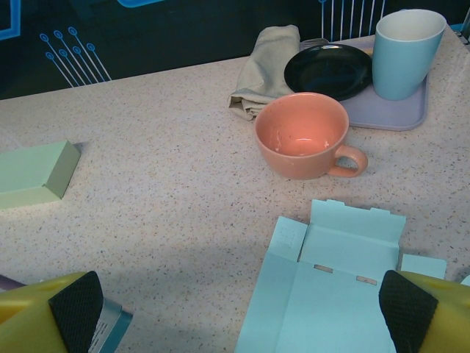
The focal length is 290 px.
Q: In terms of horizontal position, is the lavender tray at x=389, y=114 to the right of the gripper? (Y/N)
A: Y.
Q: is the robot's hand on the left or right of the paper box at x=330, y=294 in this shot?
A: Left.
